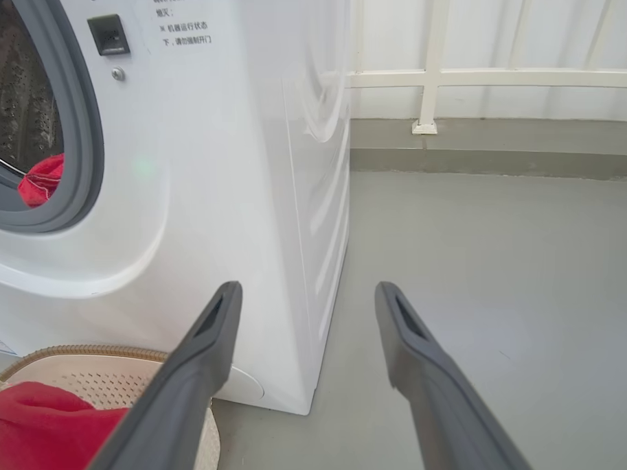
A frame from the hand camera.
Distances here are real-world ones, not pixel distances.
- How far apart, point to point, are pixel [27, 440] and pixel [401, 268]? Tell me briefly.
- Looks like 22.1 in.
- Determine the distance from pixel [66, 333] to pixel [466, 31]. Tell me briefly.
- About 40.2 in, straight-line.
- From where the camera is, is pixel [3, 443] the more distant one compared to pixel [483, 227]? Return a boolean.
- false
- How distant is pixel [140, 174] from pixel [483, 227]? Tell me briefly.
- Close to 26.1 in.
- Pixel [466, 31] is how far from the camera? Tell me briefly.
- 32.6 in from the camera.
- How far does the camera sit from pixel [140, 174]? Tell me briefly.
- It's roughly 9.7 in from the lens.
